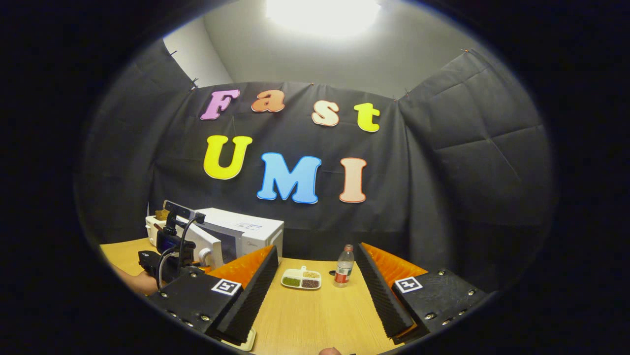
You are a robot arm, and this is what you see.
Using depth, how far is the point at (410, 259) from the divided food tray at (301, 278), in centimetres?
approx. 60.2 cm

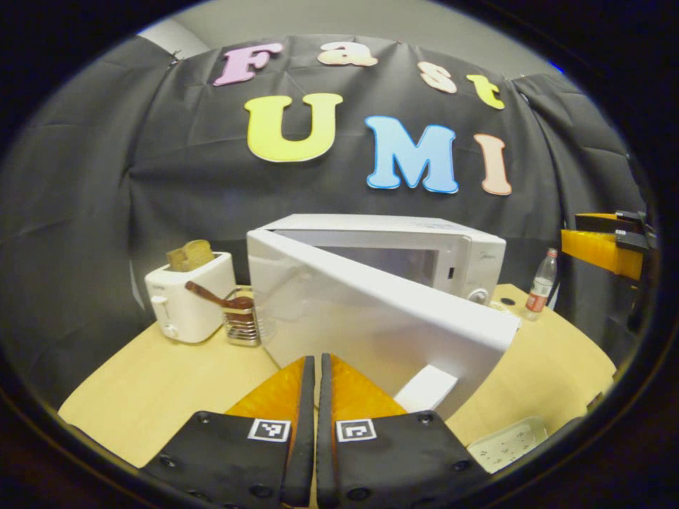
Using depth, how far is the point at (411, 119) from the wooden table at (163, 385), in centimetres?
approx. 111.9 cm

